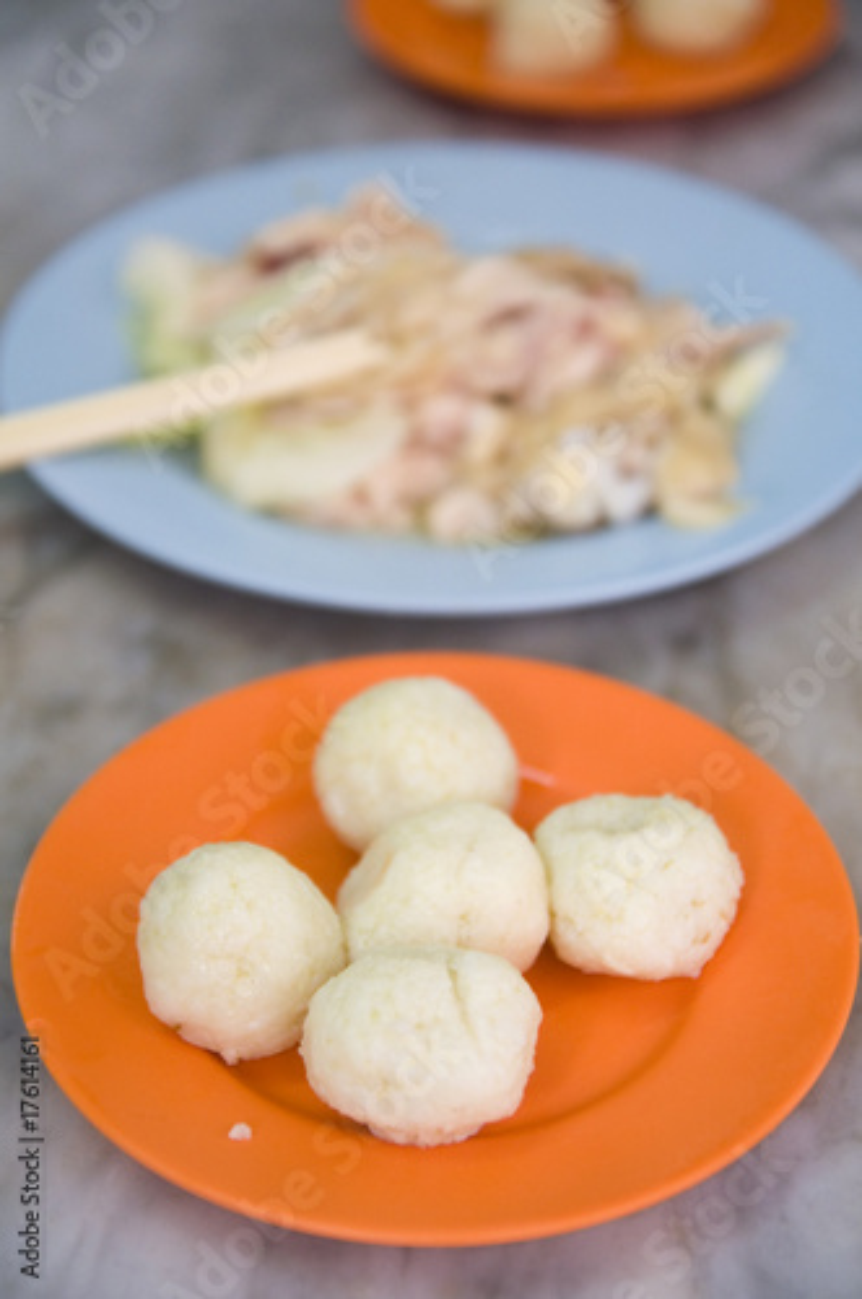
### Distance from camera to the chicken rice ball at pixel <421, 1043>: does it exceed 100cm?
no

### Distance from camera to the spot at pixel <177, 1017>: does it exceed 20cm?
yes

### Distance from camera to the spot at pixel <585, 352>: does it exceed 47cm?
yes

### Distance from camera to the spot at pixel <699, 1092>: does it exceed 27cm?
yes

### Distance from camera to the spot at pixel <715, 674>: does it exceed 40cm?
yes

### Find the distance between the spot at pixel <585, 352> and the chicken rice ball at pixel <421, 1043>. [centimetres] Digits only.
29.3

